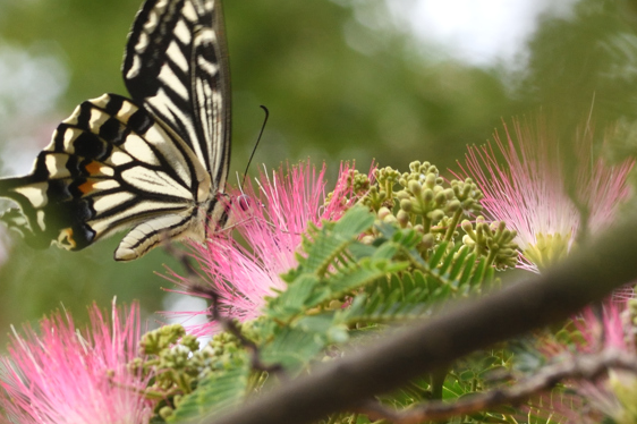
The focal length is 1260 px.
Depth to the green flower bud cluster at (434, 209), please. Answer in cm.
It's 21.3 cm away.

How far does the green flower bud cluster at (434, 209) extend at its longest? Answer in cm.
Roughly 3.1 cm.

